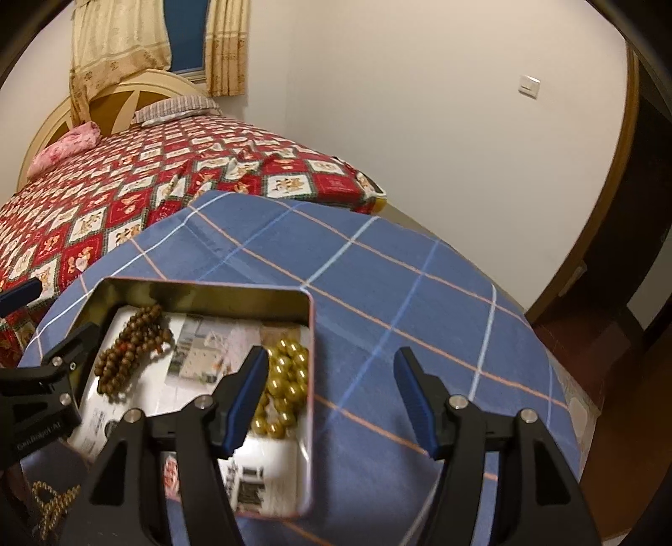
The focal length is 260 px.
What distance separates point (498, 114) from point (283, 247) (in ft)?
3.792

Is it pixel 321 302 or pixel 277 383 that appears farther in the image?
pixel 321 302

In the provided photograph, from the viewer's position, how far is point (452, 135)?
3.245 feet

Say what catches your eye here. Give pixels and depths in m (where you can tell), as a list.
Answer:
- gold chain (52, 506)
- brown beads (130, 347): 0.156 m
- tin (201, 290): 0.185 m

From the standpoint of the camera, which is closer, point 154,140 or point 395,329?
point 395,329

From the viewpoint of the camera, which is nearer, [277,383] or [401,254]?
[277,383]

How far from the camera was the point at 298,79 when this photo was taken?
5.461 feet

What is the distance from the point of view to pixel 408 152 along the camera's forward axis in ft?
4.067

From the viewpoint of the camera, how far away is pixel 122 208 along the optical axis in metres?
0.329

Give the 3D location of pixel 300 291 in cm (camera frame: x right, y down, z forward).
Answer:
(-2.0, 0.3, 18.4)

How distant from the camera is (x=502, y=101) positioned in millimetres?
694

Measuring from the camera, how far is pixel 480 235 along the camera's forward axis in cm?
109.6

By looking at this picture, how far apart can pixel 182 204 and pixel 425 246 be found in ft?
1.214

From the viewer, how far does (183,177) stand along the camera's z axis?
1.330ft

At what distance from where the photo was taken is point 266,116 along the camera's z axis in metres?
1.979

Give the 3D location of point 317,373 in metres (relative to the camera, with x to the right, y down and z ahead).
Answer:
(-0.008, 0.066, 0.189)

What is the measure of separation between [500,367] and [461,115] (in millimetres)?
1219

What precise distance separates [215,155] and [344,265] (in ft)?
1.603
